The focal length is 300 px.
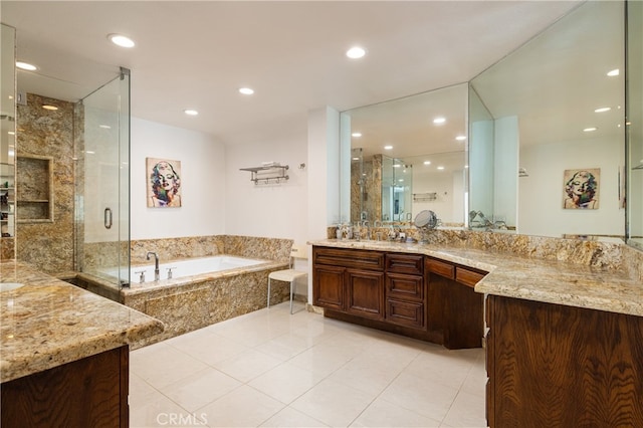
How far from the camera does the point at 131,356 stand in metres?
2.53

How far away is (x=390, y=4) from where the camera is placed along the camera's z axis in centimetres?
180

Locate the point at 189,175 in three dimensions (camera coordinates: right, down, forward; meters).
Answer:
(-2.08, -0.61, 4.68)

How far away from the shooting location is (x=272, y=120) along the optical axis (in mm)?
4062

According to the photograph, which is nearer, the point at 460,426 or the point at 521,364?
the point at 521,364

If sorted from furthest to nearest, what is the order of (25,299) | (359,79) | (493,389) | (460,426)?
(359,79), (460,426), (493,389), (25,299)

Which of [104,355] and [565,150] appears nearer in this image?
[104,355]

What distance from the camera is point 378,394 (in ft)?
6.66

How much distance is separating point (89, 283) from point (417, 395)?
130 inches

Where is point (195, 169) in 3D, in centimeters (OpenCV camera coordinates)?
(-202, -72, 476)

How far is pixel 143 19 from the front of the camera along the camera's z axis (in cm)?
194

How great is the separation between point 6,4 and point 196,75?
1214 millimetres

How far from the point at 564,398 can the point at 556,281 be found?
1.54ft

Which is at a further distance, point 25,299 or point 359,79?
point 359,79

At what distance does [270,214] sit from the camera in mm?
4668

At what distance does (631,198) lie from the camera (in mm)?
1624

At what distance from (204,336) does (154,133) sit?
9.59 feet

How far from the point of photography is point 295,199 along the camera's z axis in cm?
436

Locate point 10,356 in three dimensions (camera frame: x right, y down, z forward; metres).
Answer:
(-0.66, 0.30, 0.63)

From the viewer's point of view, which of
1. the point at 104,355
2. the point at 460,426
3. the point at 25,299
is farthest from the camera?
the point at 460,426

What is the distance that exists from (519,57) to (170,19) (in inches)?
100

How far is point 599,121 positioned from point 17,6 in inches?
144

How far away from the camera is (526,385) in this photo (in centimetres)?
120
